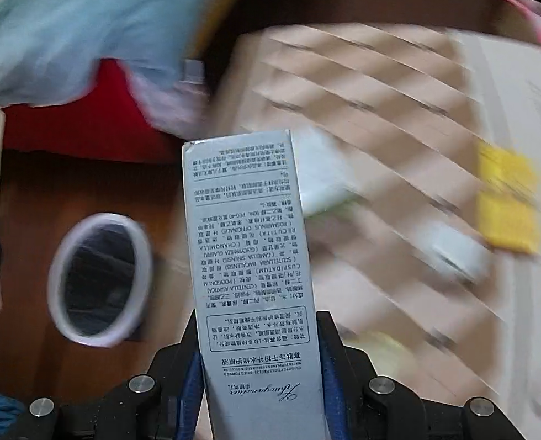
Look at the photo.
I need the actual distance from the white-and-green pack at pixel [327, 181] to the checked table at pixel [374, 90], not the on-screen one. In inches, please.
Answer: 7.1
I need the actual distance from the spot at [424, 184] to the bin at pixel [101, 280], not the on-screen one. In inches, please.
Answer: 26.1
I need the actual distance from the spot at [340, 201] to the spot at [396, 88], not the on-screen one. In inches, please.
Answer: 7.7
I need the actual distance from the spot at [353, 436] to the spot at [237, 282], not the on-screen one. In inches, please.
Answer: 2.1
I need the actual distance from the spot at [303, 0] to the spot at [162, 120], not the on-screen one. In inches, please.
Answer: 40.1
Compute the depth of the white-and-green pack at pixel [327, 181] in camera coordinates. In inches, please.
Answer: 9.9
